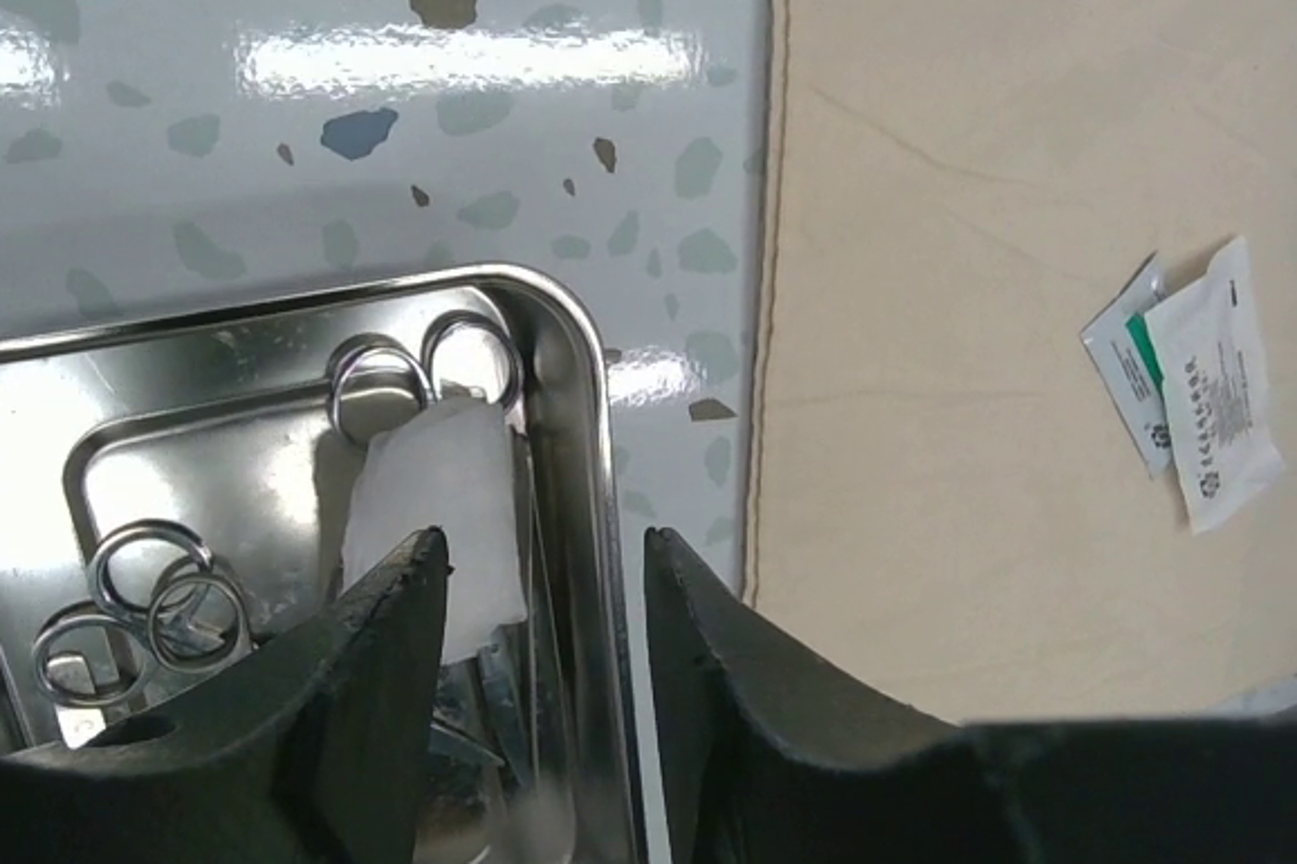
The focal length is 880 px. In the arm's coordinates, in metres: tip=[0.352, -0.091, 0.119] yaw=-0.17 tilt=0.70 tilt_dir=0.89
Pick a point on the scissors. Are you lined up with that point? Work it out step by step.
Scissors: at (164, 633)
Spot straight below the gripper: (425, 408)
Error right in the picture ≈ -0.068 m
Error up in the picture ≈ -0.056 m
Picture right, in the arm's axes = (cos(yaw), sin(yaw)) = (cos(-0.17), sin(-0.17)) = (0.986, -0.169)
Picture up, in the arm's axes = (-sin(yaw), cos(yaw)) = (0.169, 0.986)
Move = error right × picture right + error up × picture up = -0.068 × (0.986, -0.169) + (-0.056) × (0.169, 0.986) = (-0.077, -0.044) m
Goal = tip + move = (0.352, -0.091) + (-0.077, -0.044) = (0.275, -0.135) m
Length of the move = √((-0.077)² + (-0.044)²) = 0.089 m
Lined up (within 0.02 m)? 0.089 ≥ 0.02, so no
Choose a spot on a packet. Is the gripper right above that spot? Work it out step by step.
Packet: at (1201, 331)
Spot straight below the gripper: (425, 408)
Error right in the picture ≈ 0.319 m
Error up in the picture ≈ 0.001 m
Picture right, in the arm's axes = (cos(yaw), sin(yaw)) = (cos(-0.17), sin(-0.17)) = (0.986, -0.169)
Picture up, in the arm's axes = (-sin(yaw), cos(yaw)) = (0.169, 0.986)
Move = error right × picture right + error up × picture up = 0.319 × (0.986, -0.169) + 0.001 × (0.169, 0.986) = (0.315, -0.053) m
Goal = tip + move = (0.352, -0.091) + (0.315, -0.053) = (0.667, -0.144) m
Length of the move = √(0.315² + (-0.053)²) = 0.319 m
Lined up (within 0.02 m)? 0.319 ≥ 0.02, so no
